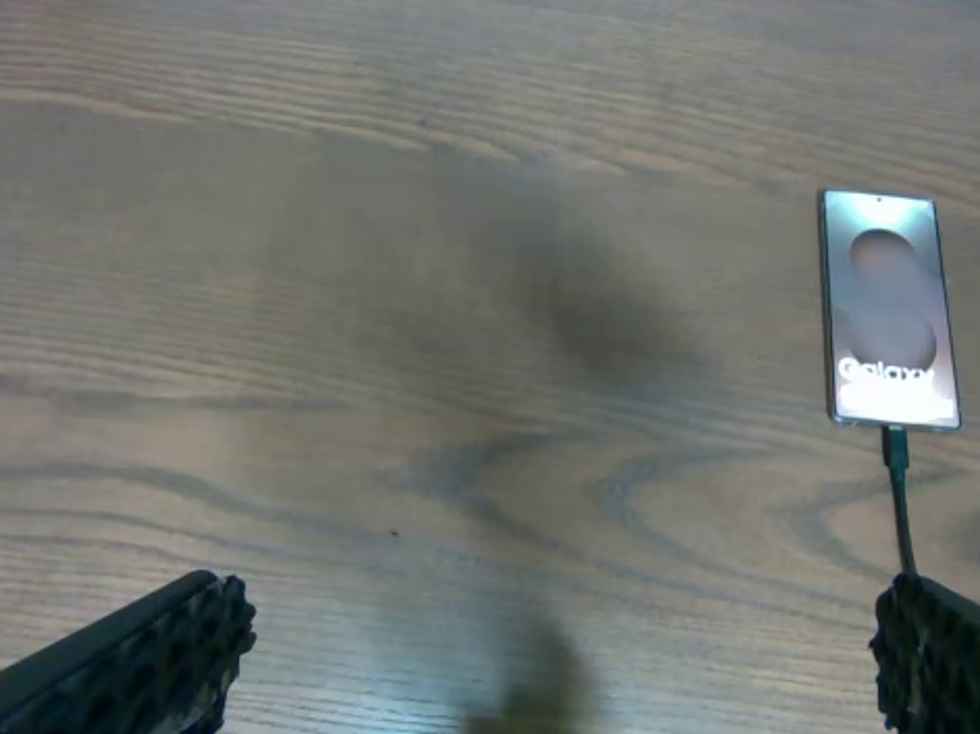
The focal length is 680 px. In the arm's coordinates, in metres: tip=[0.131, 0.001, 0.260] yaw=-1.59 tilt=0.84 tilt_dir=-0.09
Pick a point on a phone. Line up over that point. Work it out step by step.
Phone: pixel (893, 387)
Spot straight below the gripper: (520, 635)
Offset right in the image: about 0.218 m
Offset up in the image: about 0.139 m
Image right, in the arm's axes = (cos(yaw), sin(yaw)) = (cos(-1.59), sin(-1.59)) = (-0.019, -1.000)
Image up, in the arm's axes = (-sin(yaw), cos(yaw)) = (1.000, -0.019)
Move = offset right * image right + offset up * image up = 0.218 * (-0.019, -1.000) + 0.139 * (1.000, -0.019) = (0.135, -0.221) m
Target = tip + move = (0.131, 0.001) + (0.135, -0.221) = (0.266, -0.220) m
Length of the move = sqrt(0.135^2 + (-0.221)^2) = 0.259 m
Lined up before moving (within 0.02 m)? 0.259 >= 0.02, so no
